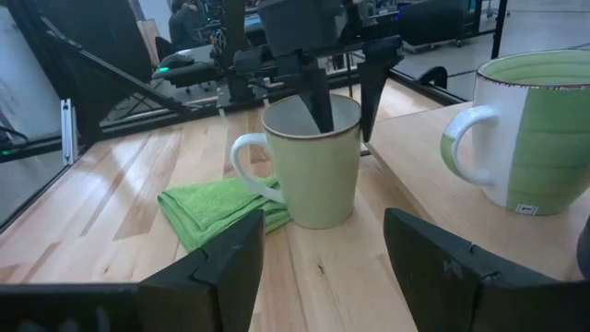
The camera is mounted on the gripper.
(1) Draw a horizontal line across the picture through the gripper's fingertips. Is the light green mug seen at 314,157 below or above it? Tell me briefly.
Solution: In the picture, the light green mug seen at 314,157 is above the gripper's fingertips.
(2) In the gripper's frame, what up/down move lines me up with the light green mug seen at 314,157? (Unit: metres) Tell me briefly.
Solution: Move 0.027 m down.
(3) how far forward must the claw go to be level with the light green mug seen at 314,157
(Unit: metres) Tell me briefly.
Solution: 0.149 m more.
